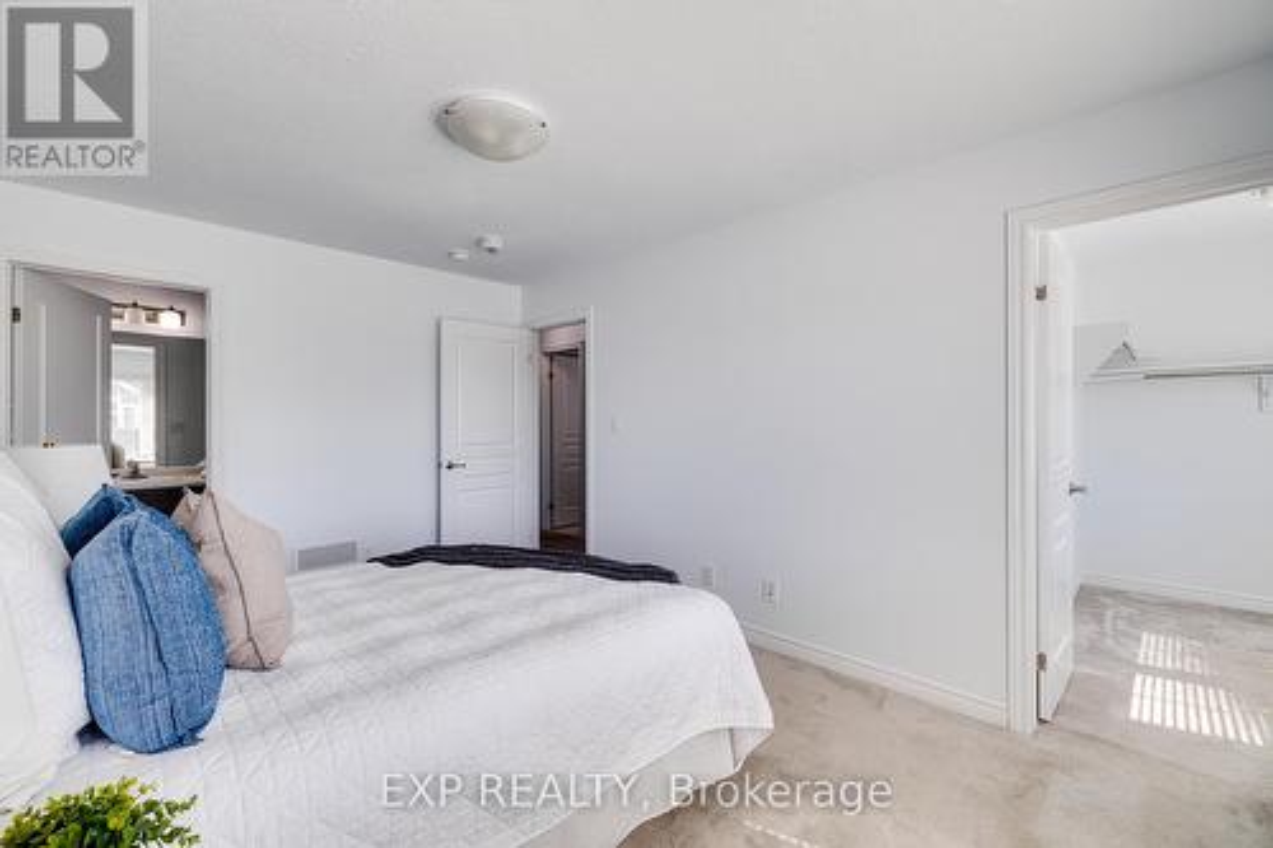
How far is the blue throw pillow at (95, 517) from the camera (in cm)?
135.6
